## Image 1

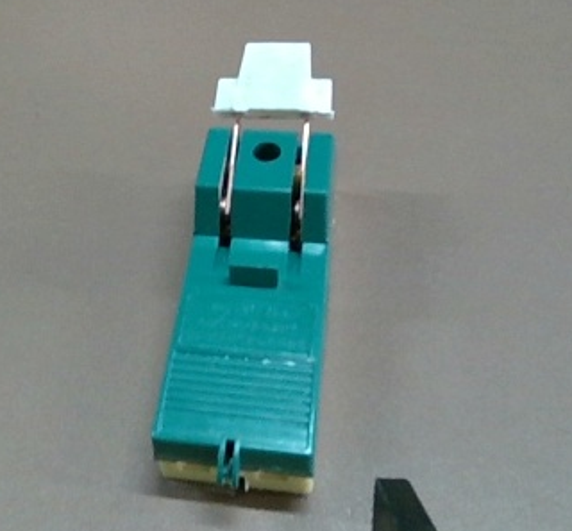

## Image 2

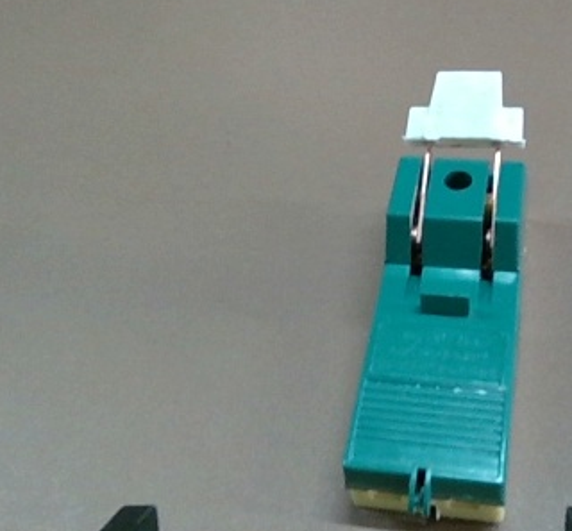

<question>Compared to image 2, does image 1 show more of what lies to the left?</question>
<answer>No</answer>
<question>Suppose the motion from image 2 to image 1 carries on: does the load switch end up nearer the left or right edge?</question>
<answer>Left</answer>
